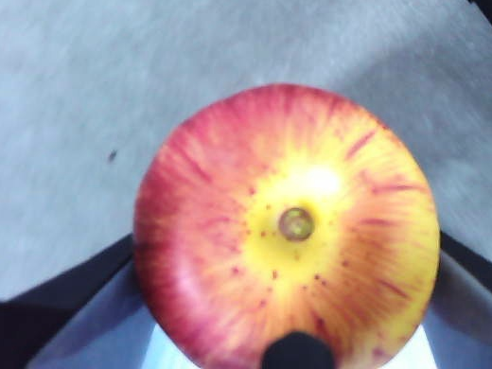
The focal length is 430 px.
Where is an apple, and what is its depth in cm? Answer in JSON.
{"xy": [287, 218], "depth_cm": 9.1}
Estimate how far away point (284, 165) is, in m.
0.09
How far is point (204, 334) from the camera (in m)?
0.09
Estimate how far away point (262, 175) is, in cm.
9.4
